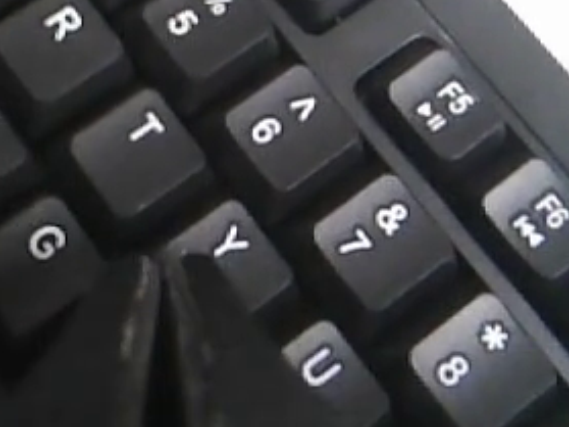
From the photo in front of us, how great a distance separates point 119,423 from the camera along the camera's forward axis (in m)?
0.079

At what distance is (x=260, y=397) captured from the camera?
8.5 centimetres

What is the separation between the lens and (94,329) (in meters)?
0.095

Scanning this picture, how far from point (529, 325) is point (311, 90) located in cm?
4.1

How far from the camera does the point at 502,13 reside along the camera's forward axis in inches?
5.88

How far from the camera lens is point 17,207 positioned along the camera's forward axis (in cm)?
13.0

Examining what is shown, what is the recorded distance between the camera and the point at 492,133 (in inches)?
5.55

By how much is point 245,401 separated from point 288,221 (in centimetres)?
5.4

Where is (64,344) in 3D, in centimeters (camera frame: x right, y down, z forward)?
(-2.0, 1.2, 9.2)

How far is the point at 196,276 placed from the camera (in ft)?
0.358

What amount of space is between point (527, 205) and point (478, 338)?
1.9cm

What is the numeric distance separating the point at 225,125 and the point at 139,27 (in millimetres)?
18

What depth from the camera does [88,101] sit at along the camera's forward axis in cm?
13.4

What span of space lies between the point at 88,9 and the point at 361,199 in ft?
0.148

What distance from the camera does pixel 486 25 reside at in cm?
14.8

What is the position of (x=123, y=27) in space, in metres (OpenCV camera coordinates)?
(-0.022, -0.026, 0.138)

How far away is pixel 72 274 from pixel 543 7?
0.094 meters

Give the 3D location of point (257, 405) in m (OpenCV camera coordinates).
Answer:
(-0.002, 0.015, 0.084)
